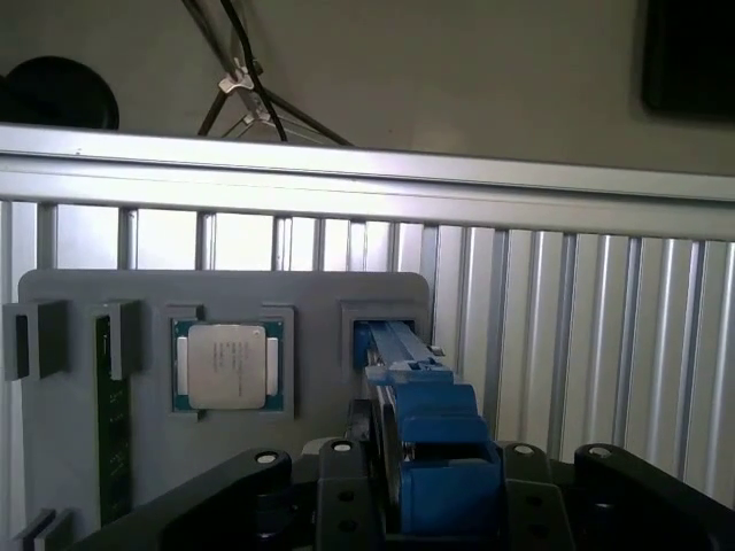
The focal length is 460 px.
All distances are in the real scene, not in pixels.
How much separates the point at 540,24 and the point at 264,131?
0.72 m

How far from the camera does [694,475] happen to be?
0.27 m

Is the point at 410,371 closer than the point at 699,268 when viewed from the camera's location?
Yes

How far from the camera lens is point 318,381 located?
0.778 ft

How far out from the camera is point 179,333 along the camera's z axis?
8.74 inches

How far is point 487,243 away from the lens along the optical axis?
252mm

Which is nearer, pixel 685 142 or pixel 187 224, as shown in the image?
pixel 187 224

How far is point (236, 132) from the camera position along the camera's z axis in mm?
928

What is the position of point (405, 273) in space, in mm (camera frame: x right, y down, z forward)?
(21, -4, 240)

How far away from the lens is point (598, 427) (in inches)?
10.35

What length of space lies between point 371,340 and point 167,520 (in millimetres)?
132

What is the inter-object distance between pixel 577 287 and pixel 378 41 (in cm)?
97.1

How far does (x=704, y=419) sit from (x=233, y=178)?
30.7 centimetres

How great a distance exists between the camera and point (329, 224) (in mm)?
244

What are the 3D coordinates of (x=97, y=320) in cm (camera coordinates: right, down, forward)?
(-12.1, 1.8, 20.3)

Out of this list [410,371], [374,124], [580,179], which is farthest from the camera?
[374,124]

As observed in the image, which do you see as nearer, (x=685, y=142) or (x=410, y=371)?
(x=410, y=371)

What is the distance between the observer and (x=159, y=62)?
1.01 m

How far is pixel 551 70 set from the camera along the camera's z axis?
109.3cm

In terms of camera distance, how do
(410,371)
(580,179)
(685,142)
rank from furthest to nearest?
(685,142) → (580,179) → (410,371)

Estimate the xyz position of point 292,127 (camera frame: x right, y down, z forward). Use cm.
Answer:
(-15.3, -31.6, 93.3)

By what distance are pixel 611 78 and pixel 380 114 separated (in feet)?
1.92

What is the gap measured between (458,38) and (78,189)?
3.462 feet
